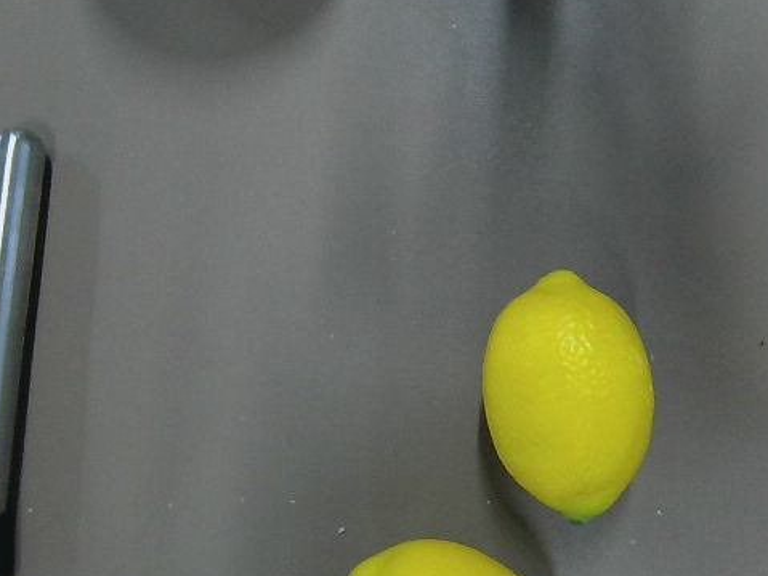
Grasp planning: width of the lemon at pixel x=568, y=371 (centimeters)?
About 7.5 cm.

